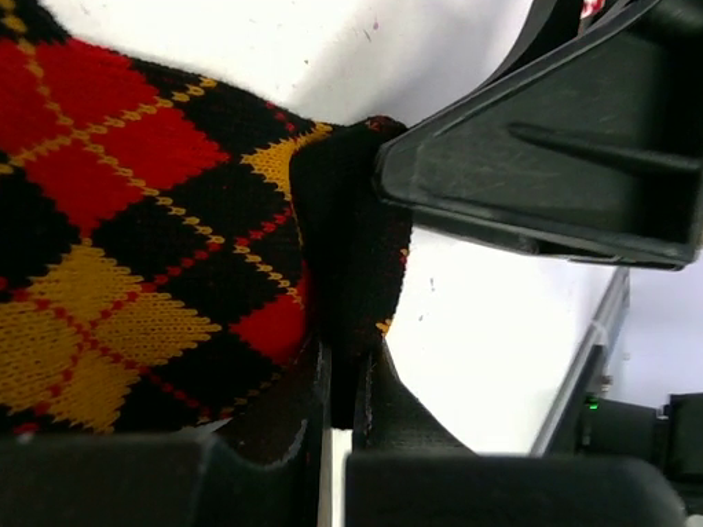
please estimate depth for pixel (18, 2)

It's about 92 mm away.

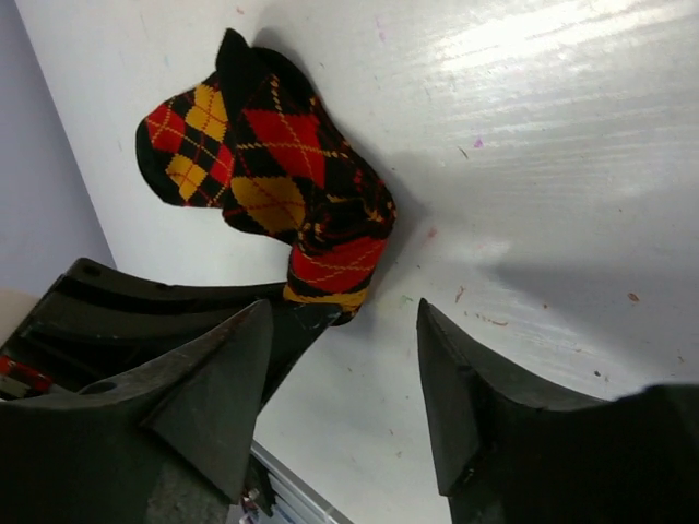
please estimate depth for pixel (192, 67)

It's about 264 mm away.

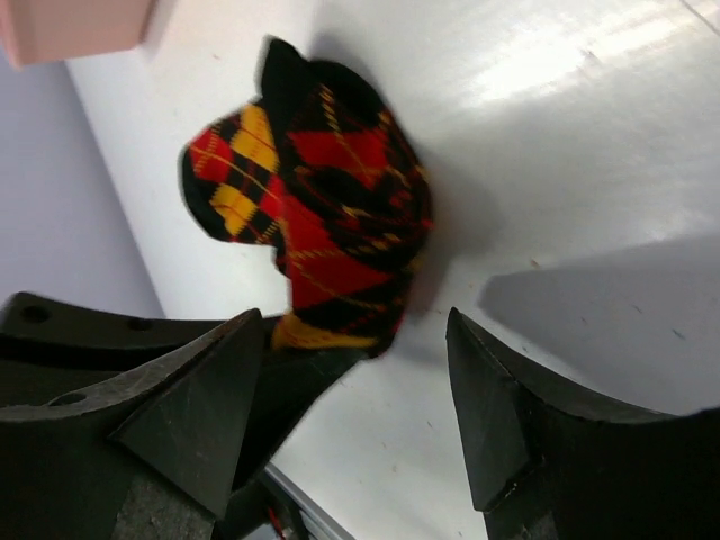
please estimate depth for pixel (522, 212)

It's about 128 mm away.

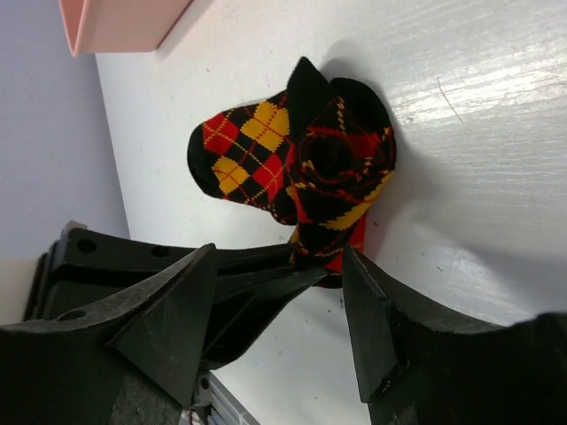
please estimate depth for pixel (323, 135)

It's about 162 mm away.

